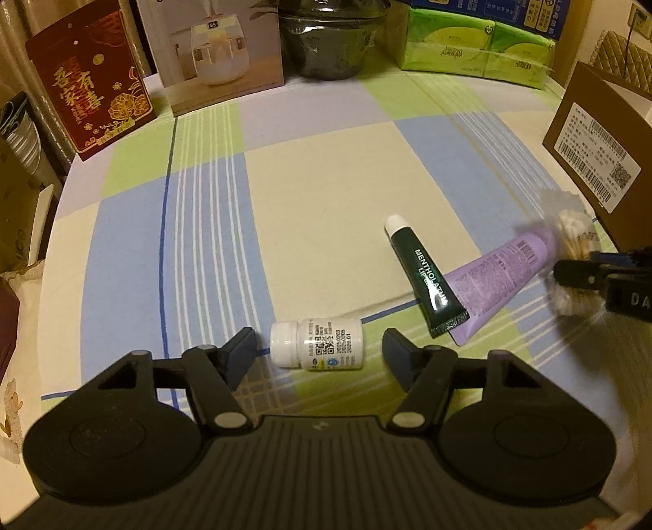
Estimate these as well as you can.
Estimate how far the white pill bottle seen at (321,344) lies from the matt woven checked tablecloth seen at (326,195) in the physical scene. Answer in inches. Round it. 4
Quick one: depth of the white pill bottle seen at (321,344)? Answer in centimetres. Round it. 14
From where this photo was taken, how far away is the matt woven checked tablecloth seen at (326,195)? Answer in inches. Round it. 8
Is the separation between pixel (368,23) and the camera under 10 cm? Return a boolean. False
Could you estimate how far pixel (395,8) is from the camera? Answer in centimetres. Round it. 27
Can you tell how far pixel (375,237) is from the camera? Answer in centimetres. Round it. 19
